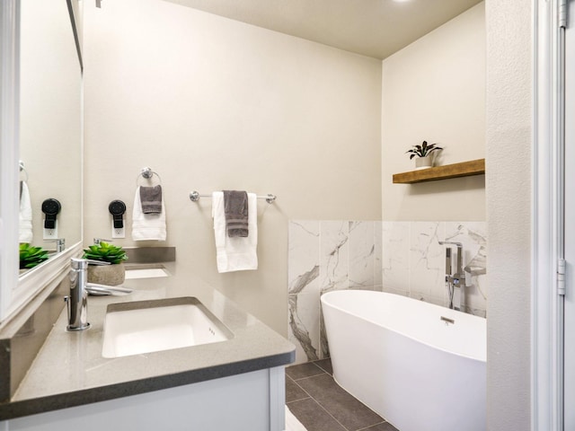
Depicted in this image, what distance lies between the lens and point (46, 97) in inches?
39.0

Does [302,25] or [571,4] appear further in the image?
[302,25]

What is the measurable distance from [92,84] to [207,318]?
69.4 inches

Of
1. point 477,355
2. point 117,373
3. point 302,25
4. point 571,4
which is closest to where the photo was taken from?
point 117,373

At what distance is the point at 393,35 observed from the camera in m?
2.72

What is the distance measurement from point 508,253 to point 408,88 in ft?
6.94

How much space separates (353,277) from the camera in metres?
2.96

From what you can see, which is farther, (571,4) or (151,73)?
(151,73)

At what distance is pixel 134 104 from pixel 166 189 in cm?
58

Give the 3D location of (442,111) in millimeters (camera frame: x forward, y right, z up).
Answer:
(2578, 1192, 798)

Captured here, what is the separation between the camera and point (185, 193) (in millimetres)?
2316

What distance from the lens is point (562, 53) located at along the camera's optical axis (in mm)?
1066

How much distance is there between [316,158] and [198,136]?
38.7 inches

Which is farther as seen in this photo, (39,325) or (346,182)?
(346,182)

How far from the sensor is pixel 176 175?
2.29 m

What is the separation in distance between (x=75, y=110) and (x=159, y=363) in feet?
5.00

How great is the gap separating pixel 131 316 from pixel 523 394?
137 centimetres

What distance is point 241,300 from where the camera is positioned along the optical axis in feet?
8.19

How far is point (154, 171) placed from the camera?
2.22 meters

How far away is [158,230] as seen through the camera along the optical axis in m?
2.12

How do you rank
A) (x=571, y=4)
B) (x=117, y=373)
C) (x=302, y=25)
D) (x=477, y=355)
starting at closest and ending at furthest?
1. (x=117, y=373)
2. (x=571, y=4)
3. (x=477, y=355)
4. (x=302, y=25)

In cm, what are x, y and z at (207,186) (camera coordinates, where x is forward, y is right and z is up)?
(239, -57, 21)

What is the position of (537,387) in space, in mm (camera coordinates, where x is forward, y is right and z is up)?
(1070, 799, -550)
